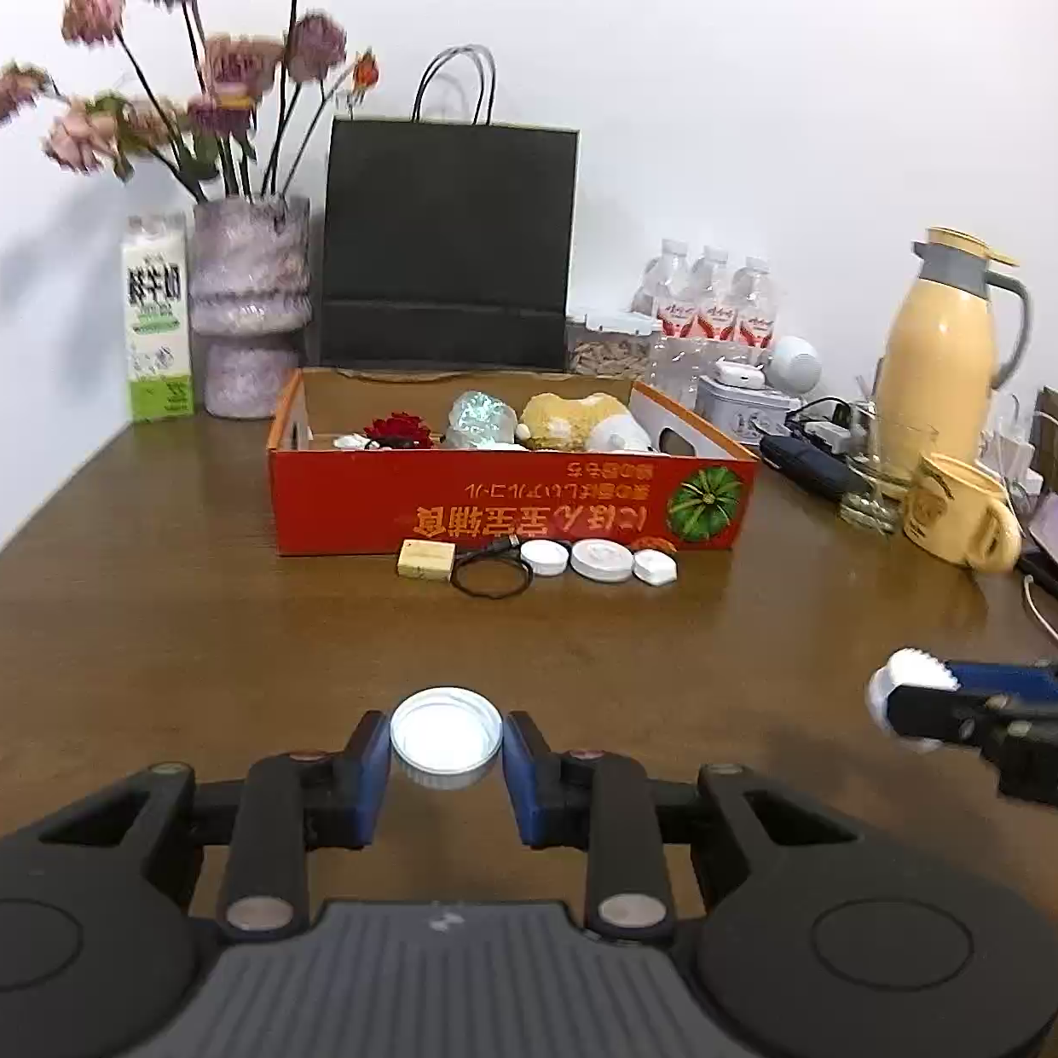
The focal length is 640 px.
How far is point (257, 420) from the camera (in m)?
0.645
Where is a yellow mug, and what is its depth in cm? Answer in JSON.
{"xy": [957, 513], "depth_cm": 43.4}
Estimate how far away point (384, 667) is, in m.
0.309
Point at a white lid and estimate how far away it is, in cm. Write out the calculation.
Location: (598, 559)
Opposite edges: (571, 558), (632, 564)
Size in pixels = sqrt((632 - 571)^2 + (564 - 558)^2) = 61 px
Actual size ≈ 4.0 cm
Distance = focal length * actual size / size in pixels = 640 * 4.0 / 61 = 42.0 cm
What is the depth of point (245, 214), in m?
0.534
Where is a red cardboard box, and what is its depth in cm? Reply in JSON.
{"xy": [337, 502], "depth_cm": 37.8}
